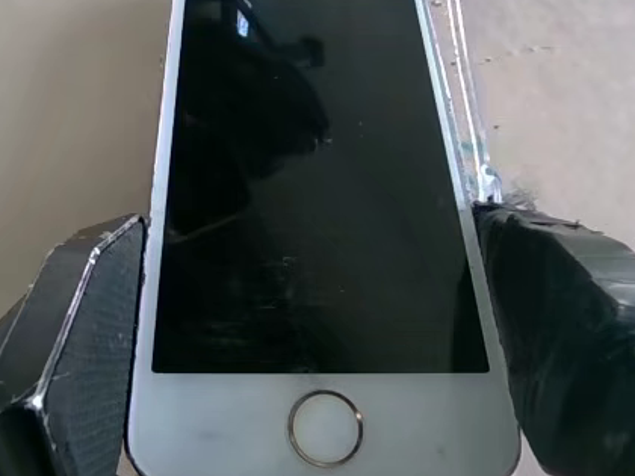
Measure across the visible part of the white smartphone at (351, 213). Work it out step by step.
Actual size ~ 5.4 cm
Endpoints: (151, 213), (470, 213)
Size in the image = 470 - 151 = 319 px
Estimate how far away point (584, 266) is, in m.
0.072
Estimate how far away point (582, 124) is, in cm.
12.8
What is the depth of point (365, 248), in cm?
9.8
